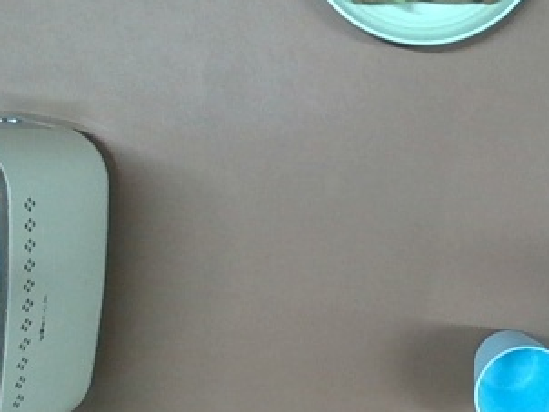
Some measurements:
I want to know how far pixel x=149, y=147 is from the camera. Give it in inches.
The camera is 24.2 in from pixel x=149, y=147.
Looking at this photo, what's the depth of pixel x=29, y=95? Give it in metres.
I'd say 0.628 m.
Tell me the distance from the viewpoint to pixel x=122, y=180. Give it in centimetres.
62.2 cm from the camera.
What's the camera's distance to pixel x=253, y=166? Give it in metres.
Pixel x=253, y=166 sits about 0.602 m away.
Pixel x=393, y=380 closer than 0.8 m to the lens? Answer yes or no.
yes
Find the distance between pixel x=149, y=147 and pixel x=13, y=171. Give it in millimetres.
~160 mm
